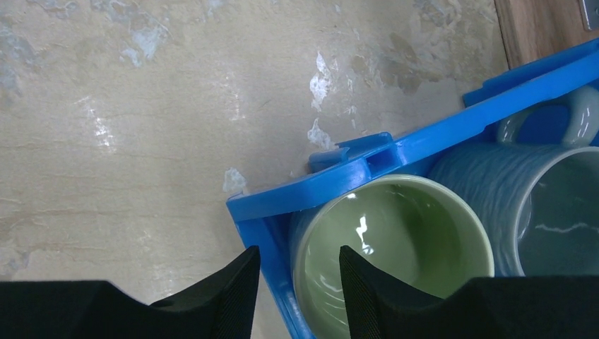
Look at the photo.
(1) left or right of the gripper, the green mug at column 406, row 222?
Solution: right
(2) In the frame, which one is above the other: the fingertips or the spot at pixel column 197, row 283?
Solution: the fingertips
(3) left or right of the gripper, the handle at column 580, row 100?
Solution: right
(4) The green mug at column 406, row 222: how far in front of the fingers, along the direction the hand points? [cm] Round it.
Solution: 5
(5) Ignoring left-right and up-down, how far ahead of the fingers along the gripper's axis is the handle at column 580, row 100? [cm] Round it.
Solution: 7
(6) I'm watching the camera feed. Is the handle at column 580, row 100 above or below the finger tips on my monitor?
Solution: above
